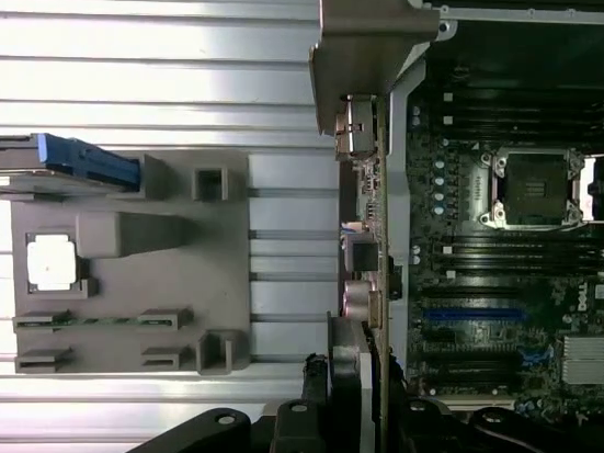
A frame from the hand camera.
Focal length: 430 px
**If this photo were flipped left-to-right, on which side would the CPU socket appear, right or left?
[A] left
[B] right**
A

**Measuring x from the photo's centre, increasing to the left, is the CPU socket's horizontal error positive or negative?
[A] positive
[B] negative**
B

